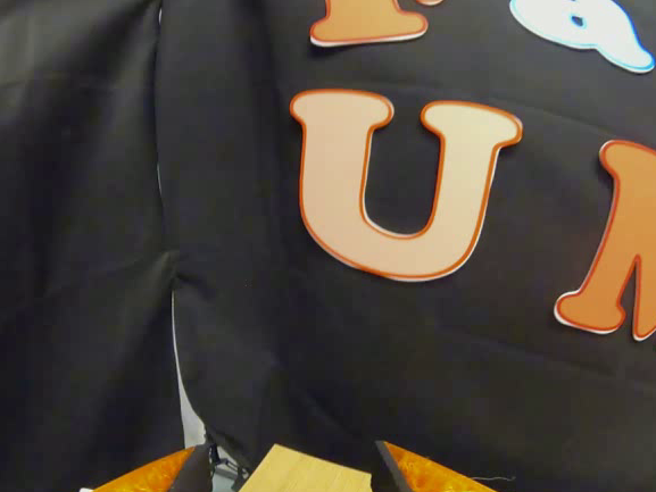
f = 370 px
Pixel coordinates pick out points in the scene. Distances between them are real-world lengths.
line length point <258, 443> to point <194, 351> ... 39.8cm
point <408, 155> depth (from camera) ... 52.6cm
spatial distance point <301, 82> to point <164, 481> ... 64.5cm
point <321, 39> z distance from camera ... 54.1cm
